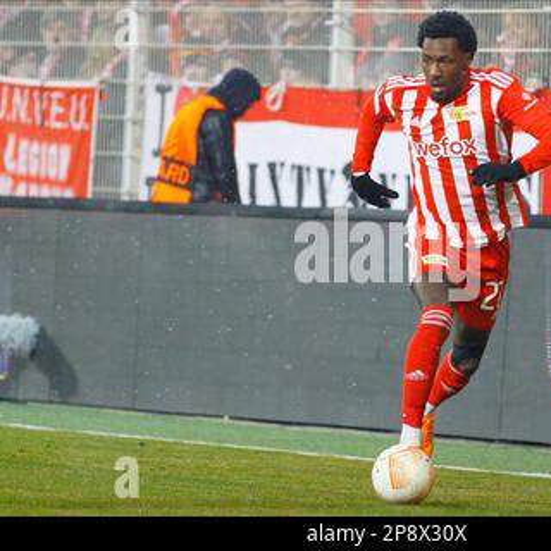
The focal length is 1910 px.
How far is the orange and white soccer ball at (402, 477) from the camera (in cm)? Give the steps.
Opposite edges: (370, 474), (435, 474)
Actual size ≈ 29.3 cm
Size in pixels = 435 − 370 = 65 px
Depth = focal length × actual size ÷ size in pixels = 1910 × 29.3 ÷ 65 = 861.0 cm
